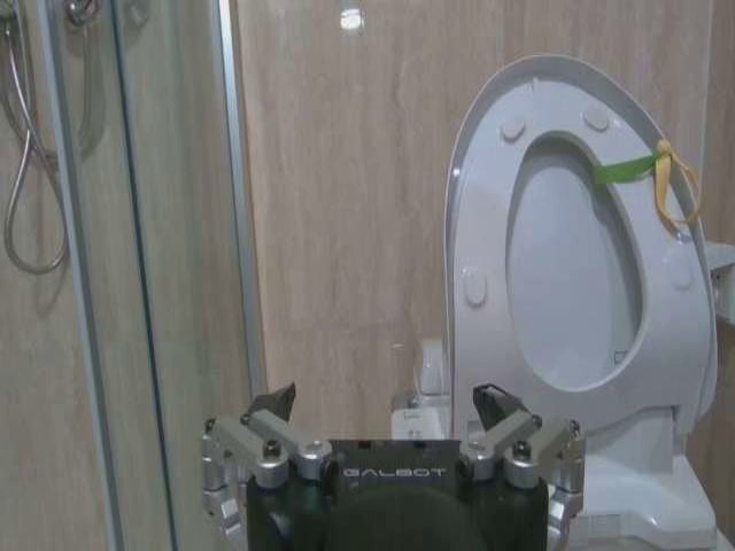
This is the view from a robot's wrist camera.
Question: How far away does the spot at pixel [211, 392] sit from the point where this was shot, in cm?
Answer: 77.6

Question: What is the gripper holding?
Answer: Nothing; it's open and empty.

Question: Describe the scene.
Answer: This is a bathroom with beige, wood-look walls. A white toilet with its seat up stands on the right, with a green and yellow strap tied to the seat. On the left is a glass shower partition with a silver hose behind it, and a robotic gripper reaches in from the bottom.

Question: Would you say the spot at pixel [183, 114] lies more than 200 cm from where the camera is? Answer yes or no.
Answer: No.

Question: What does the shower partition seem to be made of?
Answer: It seems to be made of clear glass with metal edging.

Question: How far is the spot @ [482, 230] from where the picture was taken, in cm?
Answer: 55.6

